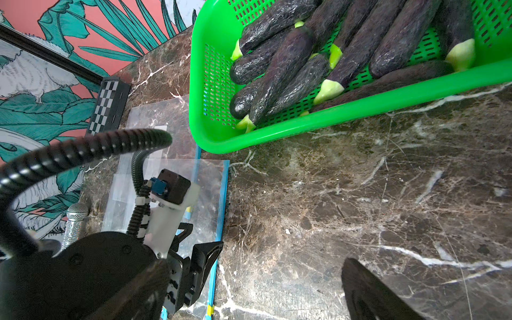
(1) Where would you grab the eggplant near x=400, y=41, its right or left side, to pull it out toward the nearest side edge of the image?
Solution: right
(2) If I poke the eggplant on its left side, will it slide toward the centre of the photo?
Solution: no
